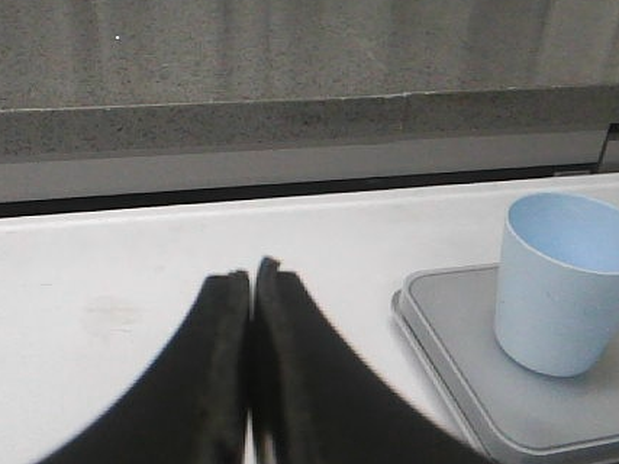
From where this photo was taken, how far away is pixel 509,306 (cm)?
41.6 cm.
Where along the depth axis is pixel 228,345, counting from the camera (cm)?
9.7 cm.
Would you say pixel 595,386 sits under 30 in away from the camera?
Yes.
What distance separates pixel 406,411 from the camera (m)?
0.080 m.
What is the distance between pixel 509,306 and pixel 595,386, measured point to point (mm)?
63 mm.
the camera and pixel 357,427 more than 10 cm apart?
No.
